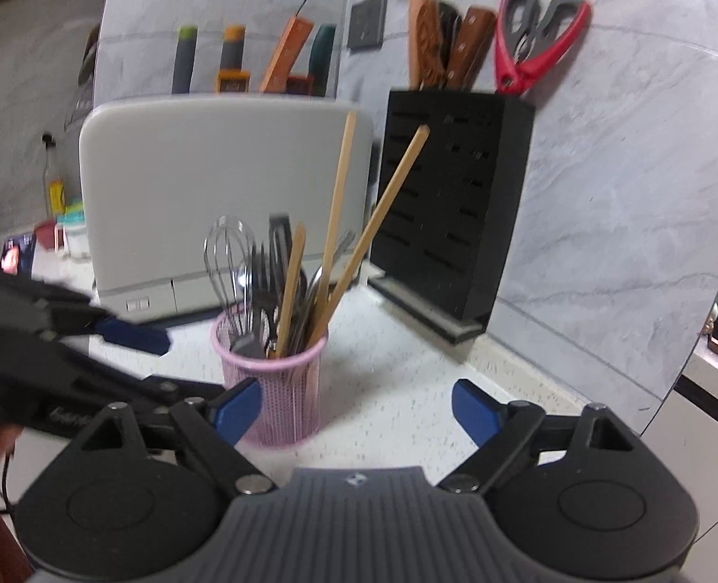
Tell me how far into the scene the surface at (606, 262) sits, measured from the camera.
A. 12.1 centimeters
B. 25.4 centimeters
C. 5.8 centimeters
B
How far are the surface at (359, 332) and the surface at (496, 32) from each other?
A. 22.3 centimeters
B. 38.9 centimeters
B
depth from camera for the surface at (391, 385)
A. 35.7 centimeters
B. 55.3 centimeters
A
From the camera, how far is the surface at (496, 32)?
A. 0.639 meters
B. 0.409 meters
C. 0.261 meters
C
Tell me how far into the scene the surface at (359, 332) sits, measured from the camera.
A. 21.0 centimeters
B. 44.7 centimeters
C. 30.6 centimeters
B
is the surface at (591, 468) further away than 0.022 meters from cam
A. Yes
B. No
A
